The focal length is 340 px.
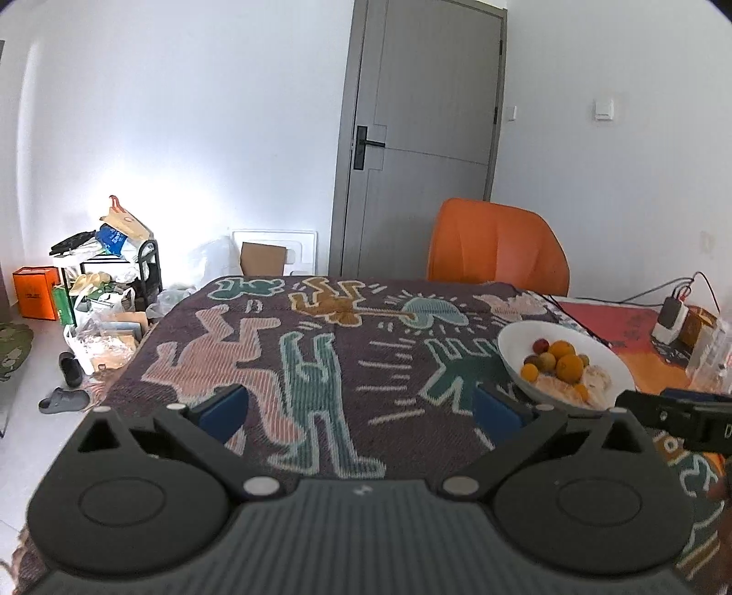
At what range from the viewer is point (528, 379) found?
369 millimetres

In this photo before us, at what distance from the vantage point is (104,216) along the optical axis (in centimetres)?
144.8

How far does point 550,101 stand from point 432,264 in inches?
43.82

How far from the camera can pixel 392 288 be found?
2.039 ft

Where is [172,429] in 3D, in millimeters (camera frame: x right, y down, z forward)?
(-49, 32, 75)

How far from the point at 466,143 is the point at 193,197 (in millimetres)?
1521

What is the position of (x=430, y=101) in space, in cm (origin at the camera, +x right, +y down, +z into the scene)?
(36.4, -108.7, 155.0)

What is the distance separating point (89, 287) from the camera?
55.23 inches

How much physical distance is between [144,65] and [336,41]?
42.26 inches

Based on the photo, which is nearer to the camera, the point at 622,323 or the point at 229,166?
the point at 622,323

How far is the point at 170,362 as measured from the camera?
349mm

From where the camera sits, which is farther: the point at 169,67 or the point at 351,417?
the point at 169,67

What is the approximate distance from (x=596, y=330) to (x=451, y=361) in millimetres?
383

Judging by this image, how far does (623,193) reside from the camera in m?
0.859

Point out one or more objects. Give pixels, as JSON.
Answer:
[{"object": "clear plastic container", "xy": [706, 347]}, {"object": "white round plate", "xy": [512, 361]}]

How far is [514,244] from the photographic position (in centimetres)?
93.5

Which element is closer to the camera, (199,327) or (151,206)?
(199,327)

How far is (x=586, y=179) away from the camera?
1.041m
